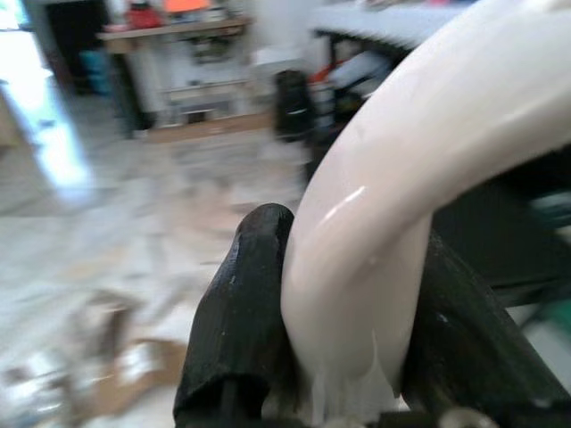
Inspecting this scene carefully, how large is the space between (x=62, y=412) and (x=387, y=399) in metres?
1.02

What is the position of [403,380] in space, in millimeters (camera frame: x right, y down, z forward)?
(20, 30, 63)

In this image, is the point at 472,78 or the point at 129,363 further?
the point at 129,363

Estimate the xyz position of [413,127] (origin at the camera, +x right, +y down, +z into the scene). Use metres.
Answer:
(0.021, -0.013, 0.058)

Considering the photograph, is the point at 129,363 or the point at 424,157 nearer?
the point at 424,157

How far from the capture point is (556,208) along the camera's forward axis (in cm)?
103.9

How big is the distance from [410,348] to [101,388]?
40.44 inches

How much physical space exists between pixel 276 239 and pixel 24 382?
3.708ft

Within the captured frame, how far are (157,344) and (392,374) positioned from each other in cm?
98.8

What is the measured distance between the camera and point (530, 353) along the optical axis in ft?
0.21

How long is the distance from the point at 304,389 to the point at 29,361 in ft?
3.83

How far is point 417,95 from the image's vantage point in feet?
0.19

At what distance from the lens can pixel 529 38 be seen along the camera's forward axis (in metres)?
0.05

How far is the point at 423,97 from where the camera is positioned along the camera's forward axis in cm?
5.8

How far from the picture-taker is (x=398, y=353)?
61mm

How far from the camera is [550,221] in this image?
82.3 centimetres

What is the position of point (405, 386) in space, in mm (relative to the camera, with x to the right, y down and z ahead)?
(21, 31, 63)

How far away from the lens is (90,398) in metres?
0.86

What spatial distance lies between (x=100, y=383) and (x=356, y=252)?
1036 millimetres

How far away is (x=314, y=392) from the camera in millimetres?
62

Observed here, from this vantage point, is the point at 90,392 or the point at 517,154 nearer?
the point at 517,154
